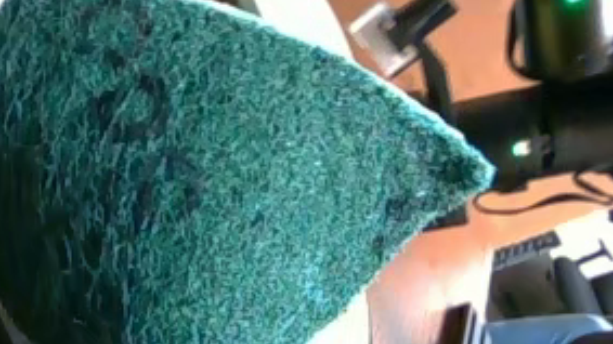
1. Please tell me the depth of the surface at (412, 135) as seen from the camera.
0.090 meters
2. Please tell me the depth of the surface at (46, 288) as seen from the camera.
0.086 meters
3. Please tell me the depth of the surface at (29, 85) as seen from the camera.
0.085 meters
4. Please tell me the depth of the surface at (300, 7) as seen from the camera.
0.671 meters
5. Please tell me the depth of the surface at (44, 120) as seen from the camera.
0.084 meters
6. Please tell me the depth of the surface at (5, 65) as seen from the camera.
0.086 meters
